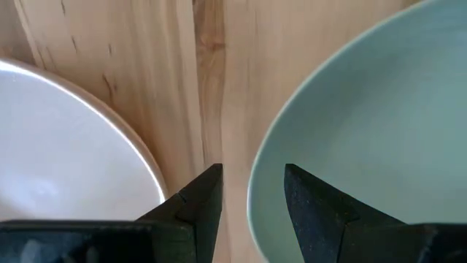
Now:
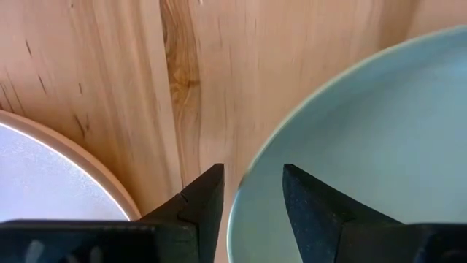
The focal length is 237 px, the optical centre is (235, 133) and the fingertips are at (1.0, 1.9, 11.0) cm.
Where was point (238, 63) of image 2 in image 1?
[263, 27]
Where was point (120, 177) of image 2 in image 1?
[145, 138]
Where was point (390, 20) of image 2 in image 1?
out of view
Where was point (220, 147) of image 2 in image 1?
[240, 113]
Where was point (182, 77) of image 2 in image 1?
[208, 39]
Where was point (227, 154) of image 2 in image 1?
[247, 121]
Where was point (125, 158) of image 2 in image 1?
[151, 120]
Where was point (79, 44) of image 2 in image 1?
[110, 3]
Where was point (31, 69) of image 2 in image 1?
[64, 27]
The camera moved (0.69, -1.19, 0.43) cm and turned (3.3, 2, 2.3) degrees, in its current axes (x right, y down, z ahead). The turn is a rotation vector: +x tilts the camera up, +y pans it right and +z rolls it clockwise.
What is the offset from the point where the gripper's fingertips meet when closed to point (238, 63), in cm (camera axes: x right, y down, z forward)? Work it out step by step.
Same point in image 1: (263, 27)
Lens distortion: small
With the camera's turn undone = (263, 27) rotated by (-3.3, -2, -2.3) degrees = (250, 42)
Disparity in y = 42 − 63 = -21 px
Pixels from centre = 42 − 133 = -91 px
Depth = (focal length × move down − pixels from centre × move ahead) / disparity = (237 × (-1.19) − (-91) × 0.43) / (-21) = (-282.03 − (-39.13)) / (-21) = -242.9 / (-21) = 11.6 cm
Right of the camera = (x − centre x) × depth / focal length = (238 − 235) × 11.6 / 237 = 0.1 cm
Down from the camera = (y − centre y) × depth / focal length = (63 − 133) × 11.6 / 237 = -3.4 cm
Offset = (right, down, depth) − fingertips = (0.1, -3.4, 11.6) − (1.0, 1.9, 11.0) = (-0.9, -5.3, 0.6) cm
Between the fingers? no
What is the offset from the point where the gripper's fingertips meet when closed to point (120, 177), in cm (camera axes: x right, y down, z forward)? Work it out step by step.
Same point in image 1: (145, 138)
Lens distortion: small
With the camera's turn undone = (145, 138) rotated by (-3.3, -2, -2.3) degrees = (136, 156)
Disparity in y = 156 − 177 = -21 px
Pixels from centre = 156 − 133 = 23 px
Depth = (focal length × move down − pixels from centre × move ahead) / disparity = (237 × (-1.19) − 23 × 0.43) / (-21) = (-282.03 − 9.89) / (-21) = -291.92 / (-21) = 13.9 cm
Right of the camera = (x − centre x) × depth / focal length = (120 − 235) × 13.9 / 237 = -6.7 cm
Down from the camera = (y − centre y) × depth / focal length = (177 − 133) × 13.9 / 237 = 2.6 cm
Offset = (right, down, depth) − fingertips = (-6.7, 2.6, 13.9) − (1.0, 1.9, 11.0) = (-7.7, 0.7, 2.9) cm
Between the fingers? no
